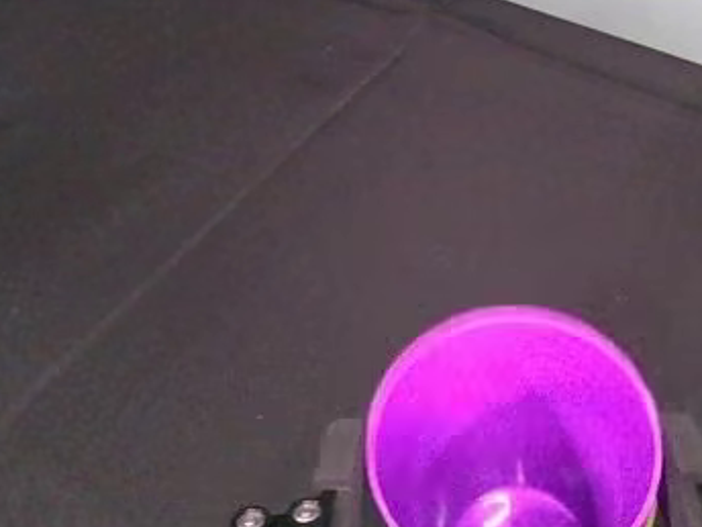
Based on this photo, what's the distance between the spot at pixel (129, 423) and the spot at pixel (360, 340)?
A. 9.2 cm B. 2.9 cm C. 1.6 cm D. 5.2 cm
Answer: A. 9.2 cm
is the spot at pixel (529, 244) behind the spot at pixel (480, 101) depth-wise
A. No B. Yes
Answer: A. No
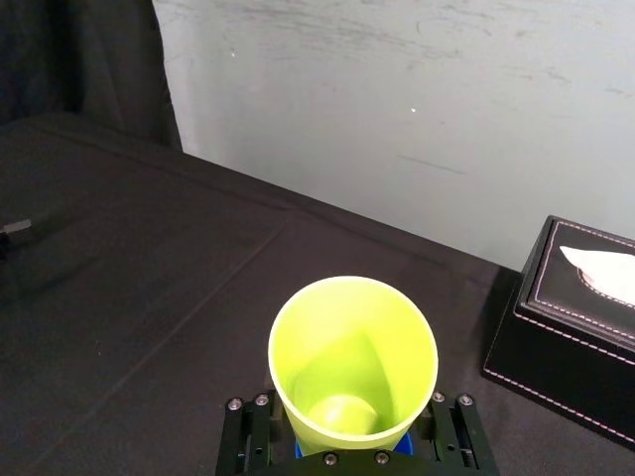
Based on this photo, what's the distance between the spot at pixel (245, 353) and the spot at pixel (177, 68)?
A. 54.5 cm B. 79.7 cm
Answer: B. 79.7 cm
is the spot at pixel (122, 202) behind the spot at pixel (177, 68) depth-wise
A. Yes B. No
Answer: B. No
